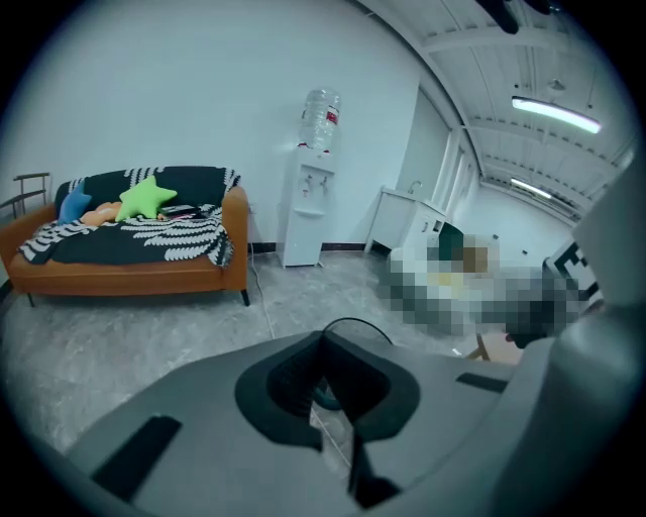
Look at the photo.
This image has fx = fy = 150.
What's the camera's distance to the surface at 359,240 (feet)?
5.8ft.
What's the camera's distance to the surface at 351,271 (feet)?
4.3ft.
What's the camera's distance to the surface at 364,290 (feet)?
3.6ft.
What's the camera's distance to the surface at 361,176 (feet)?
4.4ft.
